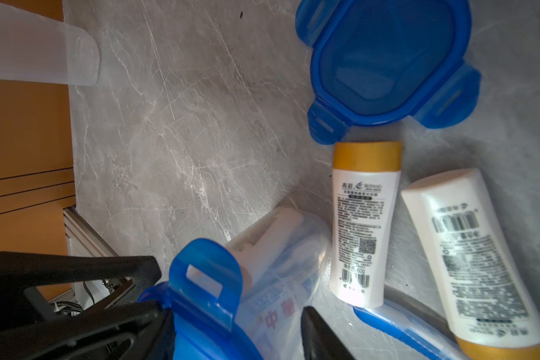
So is the blue lid at pixel (391, 70) left of the fingers, or right of them?
Right.

Along the approach axis only, how far from the fingertips to the blue lid at pixel (391, 70)?
Approximately 9.8 centimetres.

what in-plane offset gets the end effector aligned with the bottle at pixel (367, 163) in the wrist cam view
8.6 centimetres to the right / 3.7 centimetres up.

By how much should the gripper move forward to bring its tips level with the bottle at pixel (367, 163)?
Approximately 8.1 centimetres.

